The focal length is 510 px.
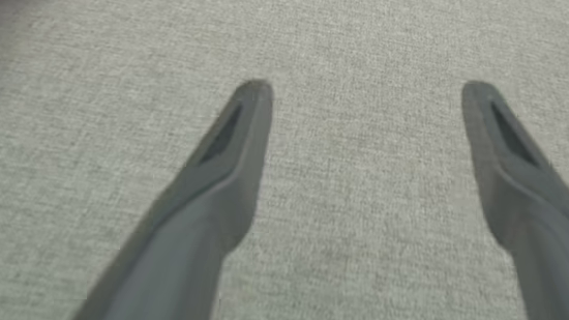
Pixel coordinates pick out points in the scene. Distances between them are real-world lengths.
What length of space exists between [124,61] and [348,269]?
118mm

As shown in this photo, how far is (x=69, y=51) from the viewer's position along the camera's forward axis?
0.21m

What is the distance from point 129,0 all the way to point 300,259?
143 millimetres

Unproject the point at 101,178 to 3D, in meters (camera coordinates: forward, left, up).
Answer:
(0.178, 0.057, -0.005)

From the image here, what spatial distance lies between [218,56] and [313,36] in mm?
43

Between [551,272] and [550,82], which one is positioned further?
[550,82]

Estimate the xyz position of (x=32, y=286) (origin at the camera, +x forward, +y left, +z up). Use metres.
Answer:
(0.159, 0.067, -0.033)

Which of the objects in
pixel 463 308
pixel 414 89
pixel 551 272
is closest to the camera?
pixel 551 272

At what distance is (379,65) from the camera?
215 mm

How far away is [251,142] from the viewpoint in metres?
0.09

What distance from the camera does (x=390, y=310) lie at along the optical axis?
15.6cm

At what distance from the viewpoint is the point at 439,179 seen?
181 mm

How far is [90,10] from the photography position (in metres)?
0.23

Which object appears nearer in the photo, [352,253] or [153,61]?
[352,253]

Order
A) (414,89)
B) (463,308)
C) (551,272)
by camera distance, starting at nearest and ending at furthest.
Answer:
(551,272)
(463,308)
(414,89)

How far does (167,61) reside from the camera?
0.689 feet

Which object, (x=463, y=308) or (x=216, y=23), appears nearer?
(x=463, y=308)

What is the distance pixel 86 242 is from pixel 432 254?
0.342ft

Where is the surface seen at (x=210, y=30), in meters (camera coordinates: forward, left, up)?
(0.222, 0.032, 0.056)

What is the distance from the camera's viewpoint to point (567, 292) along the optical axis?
2.45 inches

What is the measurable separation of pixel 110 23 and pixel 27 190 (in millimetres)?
80

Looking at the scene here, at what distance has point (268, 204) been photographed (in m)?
0.17

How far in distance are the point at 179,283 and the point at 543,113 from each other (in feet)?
0.59
